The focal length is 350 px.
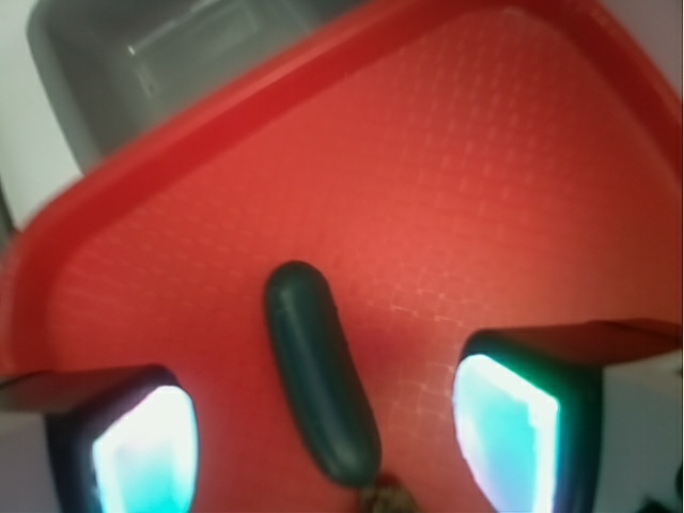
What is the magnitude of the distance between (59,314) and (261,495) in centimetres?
11.0

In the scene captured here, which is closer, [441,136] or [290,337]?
[290,337]

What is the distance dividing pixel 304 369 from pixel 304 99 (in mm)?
108

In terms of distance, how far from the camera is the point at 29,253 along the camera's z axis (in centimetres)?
13.4

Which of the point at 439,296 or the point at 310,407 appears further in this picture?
the point at 439,296

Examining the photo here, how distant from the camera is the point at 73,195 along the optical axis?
13.6 centimetres

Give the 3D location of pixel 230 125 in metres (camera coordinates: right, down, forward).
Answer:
(-0.038, -0.055, 0.140)

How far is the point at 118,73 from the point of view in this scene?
0.731 ft

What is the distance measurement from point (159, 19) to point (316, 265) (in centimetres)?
22.6

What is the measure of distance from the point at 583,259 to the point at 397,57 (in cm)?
11.0

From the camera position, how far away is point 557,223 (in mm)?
130

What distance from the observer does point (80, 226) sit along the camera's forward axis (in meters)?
0.141

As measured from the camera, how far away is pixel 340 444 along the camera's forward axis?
0.338 feet

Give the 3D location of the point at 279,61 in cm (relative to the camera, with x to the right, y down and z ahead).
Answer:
(-1.8, -7.8, 13.5)

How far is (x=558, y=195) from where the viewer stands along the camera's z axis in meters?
0.132

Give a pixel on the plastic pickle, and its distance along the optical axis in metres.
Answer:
[317, 370], 0.108 metres

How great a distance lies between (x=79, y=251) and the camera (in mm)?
145

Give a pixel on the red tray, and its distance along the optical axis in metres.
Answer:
[481,159], 0.136 metres
